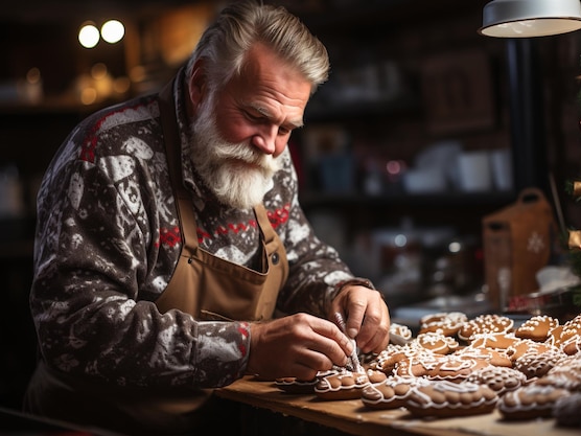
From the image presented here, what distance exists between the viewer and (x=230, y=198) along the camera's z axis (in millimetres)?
2481

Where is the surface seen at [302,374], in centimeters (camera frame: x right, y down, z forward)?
(3, 36, 206)

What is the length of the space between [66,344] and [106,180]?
428mm

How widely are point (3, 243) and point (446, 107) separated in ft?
11.0

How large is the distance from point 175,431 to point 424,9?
3575 millimetres

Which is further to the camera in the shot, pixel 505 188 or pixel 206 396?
pixel 505 188

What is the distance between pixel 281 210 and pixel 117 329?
0.82 meters

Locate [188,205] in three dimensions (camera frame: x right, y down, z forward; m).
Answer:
(-0.28, -0.03, 2.46)

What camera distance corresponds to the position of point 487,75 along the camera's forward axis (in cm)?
501

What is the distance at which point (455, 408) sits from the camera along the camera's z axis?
5.69 ft

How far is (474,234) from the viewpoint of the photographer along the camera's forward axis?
528cm

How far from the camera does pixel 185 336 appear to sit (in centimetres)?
211

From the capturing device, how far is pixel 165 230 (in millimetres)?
2385

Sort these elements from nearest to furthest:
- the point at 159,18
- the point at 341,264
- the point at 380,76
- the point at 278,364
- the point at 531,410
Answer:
the point at 531,410
the point at 278,364
the point at 341,264
the point at 380,76
the point at 159,18

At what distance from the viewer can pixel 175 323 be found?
2129mm

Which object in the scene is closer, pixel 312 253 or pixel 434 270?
pixel 312 253

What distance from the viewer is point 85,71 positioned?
23.8ft

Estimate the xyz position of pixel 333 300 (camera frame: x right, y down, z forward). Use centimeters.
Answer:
(12, 23, 251)

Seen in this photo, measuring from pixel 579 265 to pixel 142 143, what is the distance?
1355 mm

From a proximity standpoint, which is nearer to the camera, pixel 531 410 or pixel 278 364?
pixel 531 410

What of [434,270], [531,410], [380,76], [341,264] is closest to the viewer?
[531,410]

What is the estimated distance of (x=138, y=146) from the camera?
2.42 m

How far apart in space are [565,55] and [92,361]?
116 inches
